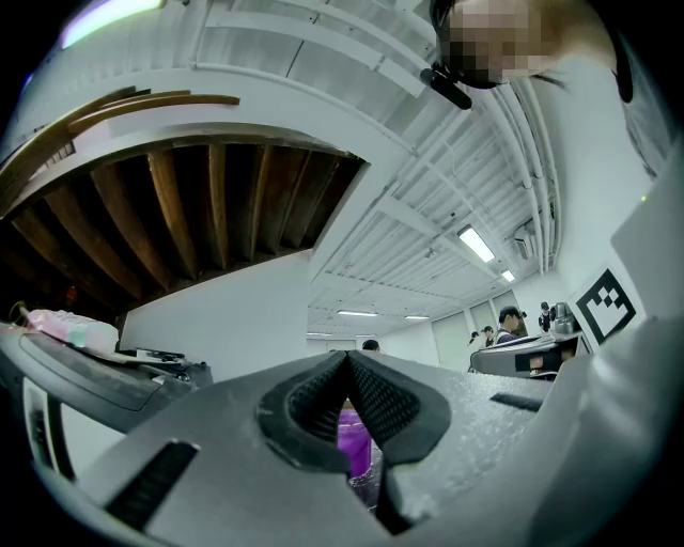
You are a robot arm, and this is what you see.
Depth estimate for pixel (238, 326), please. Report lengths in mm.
1284 mm
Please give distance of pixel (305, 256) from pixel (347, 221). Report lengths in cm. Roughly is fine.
78 cm
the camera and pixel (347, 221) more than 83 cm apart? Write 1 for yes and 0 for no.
1
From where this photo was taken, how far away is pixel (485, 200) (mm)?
1532 mm
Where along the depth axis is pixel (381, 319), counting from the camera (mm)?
5594 mm
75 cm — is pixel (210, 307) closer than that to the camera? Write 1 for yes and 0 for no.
0
